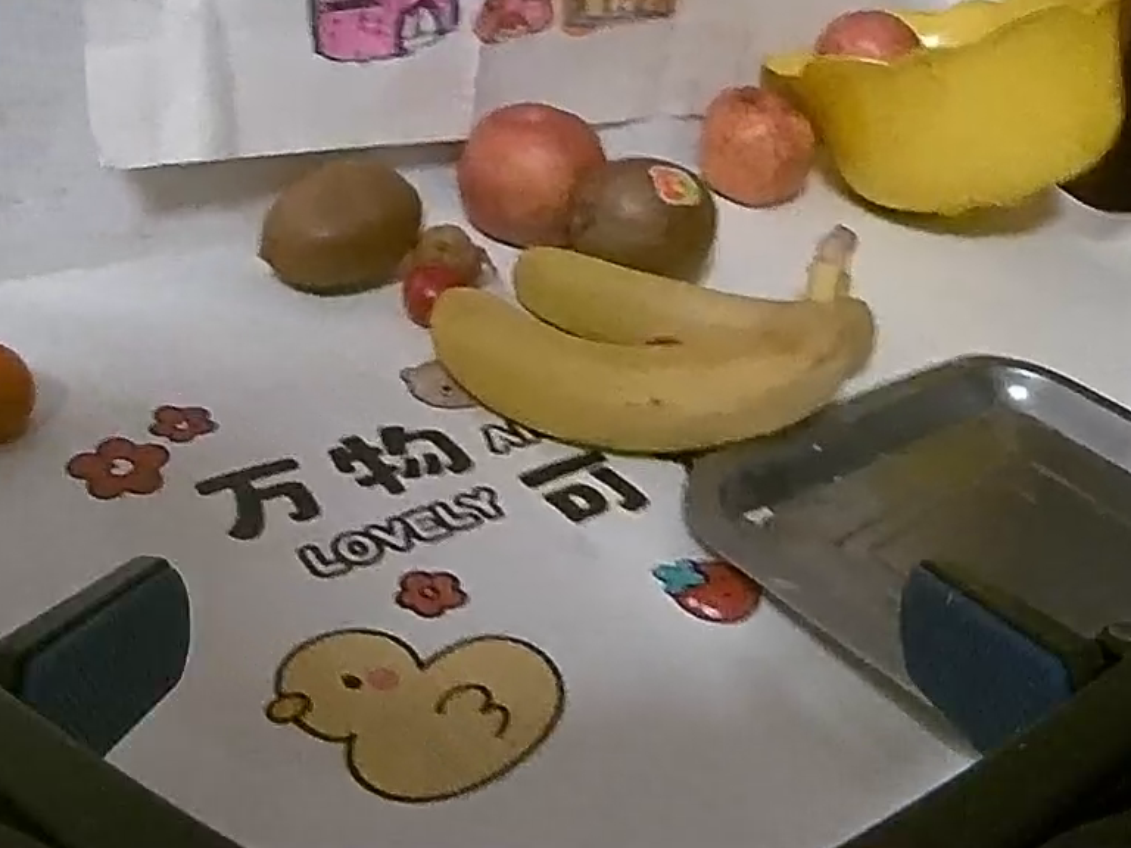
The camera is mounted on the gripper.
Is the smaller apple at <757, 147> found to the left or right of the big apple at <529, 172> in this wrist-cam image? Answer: right
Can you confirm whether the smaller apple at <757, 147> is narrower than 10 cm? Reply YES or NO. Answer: YES
